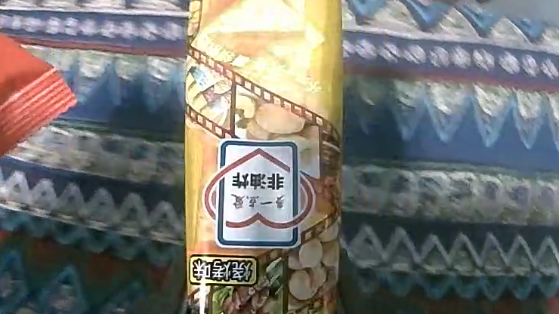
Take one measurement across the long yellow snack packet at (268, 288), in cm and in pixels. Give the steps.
Physical size ~ 3.1 cm
Edges: (189, 288), (335, 289)
Apparent size = sqrt((335 - 189)**2 + (289 - 288)**2) = 146 px
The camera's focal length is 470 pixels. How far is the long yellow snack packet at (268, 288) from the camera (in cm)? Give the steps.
Depth = focal length * physical size / apparent size = 470 * 3.1 / 146 = 10.0 cm
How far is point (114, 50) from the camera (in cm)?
27.5
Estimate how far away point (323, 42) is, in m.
0.11
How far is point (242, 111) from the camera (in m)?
0.11
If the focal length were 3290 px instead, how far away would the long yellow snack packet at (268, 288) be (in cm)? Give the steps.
Depth = focal length * physical size / apparent size = 3290 * 3.1 / 146 = 69.9 cm
